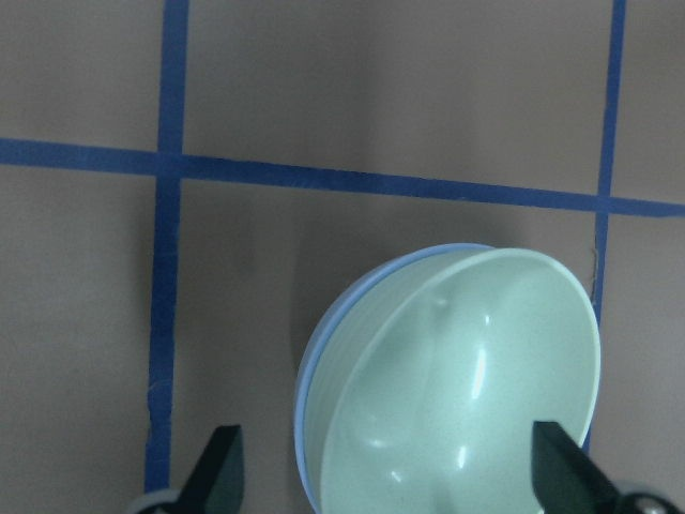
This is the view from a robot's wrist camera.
Q1. how far is point (103, 364) from point (635, 94) in real life
Use cm.
A1. 32

Q2. Depth comparison between point (386, 184) and point (635, 94): which is farther?
A2. point (635, 94)

Q3. In this image, is point (50, 482) over 10 centimeters away from the camera? True or false?
A3. true

Q4. In this photo, does point (103, 364) lie less than 30 centimeters from the point the shot was taken from? True or false?
A4. true

Q5. between point (307, 139) and point (42, 125) which is further from camera
A5. point (307, 139)

Q6. Range to point (66, 40), in cm?
A6. 19

Q7. Let me check the distance from point (50, 482) to point (307, 139). Use cm.
A7. 18

